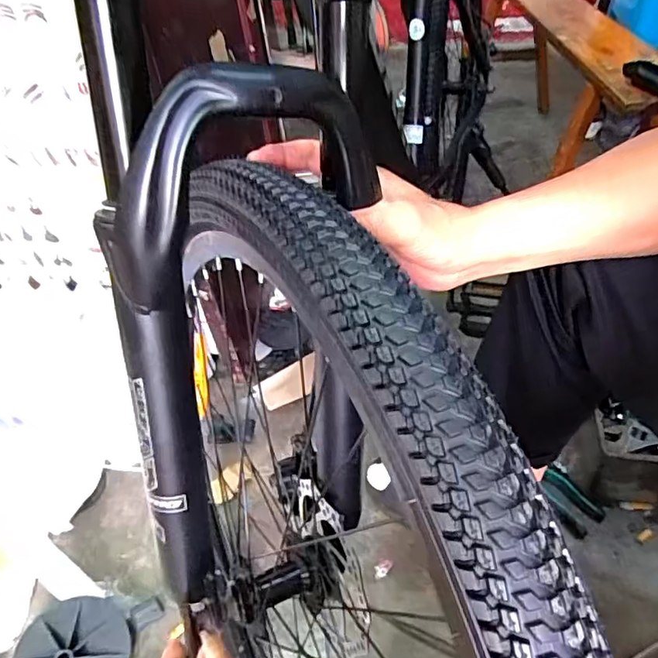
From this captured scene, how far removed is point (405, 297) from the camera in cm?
21.3

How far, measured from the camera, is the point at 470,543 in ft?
0.563

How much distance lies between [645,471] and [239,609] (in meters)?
0.582

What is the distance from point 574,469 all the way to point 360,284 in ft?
2.422

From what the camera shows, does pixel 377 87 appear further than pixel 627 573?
No

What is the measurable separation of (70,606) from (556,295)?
0.706 meters

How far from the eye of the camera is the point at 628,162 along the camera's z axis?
0.365 m

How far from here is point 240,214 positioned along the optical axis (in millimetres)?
291

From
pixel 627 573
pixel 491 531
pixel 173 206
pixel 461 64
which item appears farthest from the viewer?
pixel 461 64

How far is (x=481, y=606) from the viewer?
167mm

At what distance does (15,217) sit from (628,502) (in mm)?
1029

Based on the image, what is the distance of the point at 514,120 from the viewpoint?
1805 mm

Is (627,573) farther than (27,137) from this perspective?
No

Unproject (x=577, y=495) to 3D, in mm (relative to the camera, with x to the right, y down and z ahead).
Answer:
(380, 255, 777)

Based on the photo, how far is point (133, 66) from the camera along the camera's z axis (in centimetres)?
26.7

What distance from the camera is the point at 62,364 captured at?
0.896 meters

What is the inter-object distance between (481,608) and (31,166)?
86.5cm

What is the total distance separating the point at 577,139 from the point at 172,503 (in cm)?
99.9

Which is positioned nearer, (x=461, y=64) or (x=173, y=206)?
(x=173, y=206)

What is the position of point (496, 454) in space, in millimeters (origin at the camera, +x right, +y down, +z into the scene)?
(59, 43, 180)

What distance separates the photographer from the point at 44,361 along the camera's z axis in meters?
0.893

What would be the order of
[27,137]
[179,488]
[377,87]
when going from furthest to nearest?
[27,137] > [377,87] > [179,488]

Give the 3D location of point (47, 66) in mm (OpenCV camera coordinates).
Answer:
(-341, -325, 725)
